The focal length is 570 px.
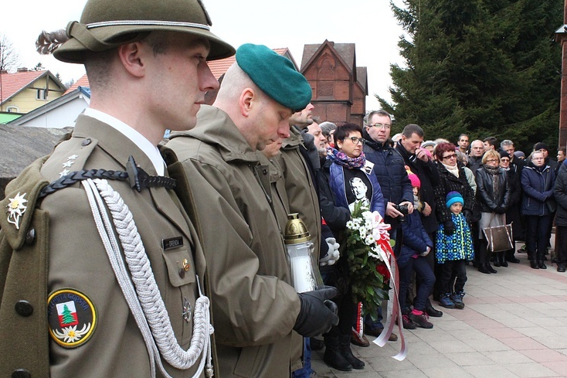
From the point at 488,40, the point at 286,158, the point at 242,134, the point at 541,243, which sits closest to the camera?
the point at 242,134

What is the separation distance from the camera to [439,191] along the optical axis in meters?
7.51

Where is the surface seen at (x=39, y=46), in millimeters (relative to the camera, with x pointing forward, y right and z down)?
(1676, -719, -420)

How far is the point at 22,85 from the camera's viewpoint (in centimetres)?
3888

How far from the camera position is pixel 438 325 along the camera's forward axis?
265 inches

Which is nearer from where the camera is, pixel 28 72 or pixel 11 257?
pixel 11 257

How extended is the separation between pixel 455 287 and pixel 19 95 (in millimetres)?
39053

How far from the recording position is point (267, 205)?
7.79 feet

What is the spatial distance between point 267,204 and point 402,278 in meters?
4.55

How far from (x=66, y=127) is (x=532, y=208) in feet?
30.3

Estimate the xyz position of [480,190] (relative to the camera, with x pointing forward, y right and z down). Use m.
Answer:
(9.71, 3.38, 0.03)

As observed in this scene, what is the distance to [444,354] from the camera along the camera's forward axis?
5.65 m

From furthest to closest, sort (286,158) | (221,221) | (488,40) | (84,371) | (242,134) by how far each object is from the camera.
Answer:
1. (488,40)
2. (286,158)
3. (242,134)
4. (221,221)
5. (84,371)

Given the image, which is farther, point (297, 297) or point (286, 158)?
point (286, 158)

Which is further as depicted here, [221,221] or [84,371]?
[221,221]

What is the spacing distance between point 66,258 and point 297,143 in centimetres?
319

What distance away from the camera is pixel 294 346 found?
2514 mm

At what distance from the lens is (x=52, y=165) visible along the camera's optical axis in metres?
1.28

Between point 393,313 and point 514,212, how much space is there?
7.32 m

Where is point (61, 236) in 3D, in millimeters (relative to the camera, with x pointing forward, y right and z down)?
(1141, -446, 95)

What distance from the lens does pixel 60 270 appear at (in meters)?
1.12

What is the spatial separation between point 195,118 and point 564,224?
32.7 feet

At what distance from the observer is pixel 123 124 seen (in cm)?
141
